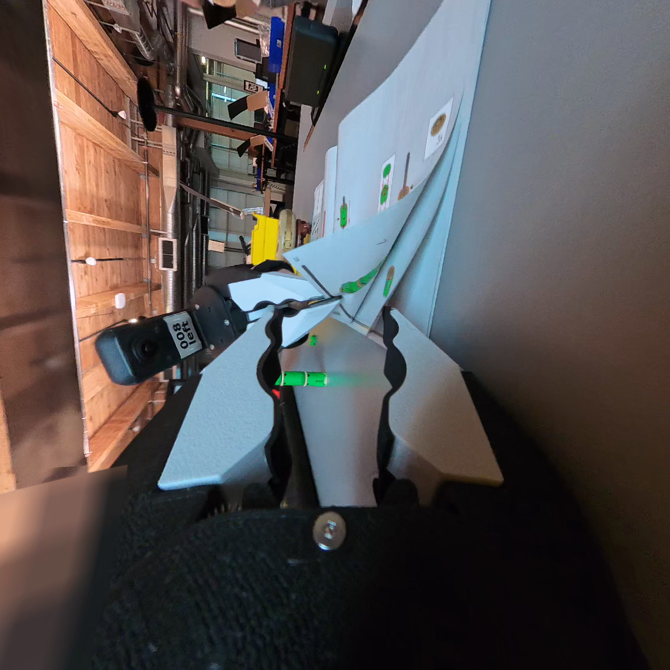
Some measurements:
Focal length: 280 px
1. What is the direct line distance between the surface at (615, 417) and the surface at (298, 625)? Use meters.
0.078 m
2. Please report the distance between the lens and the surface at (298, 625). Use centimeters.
4.0 cm
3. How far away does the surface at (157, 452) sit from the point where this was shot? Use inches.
2.7 in
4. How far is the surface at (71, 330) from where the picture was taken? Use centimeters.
284.5 cm
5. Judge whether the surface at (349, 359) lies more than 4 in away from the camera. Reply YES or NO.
YES
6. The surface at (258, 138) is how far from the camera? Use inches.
165.2 in
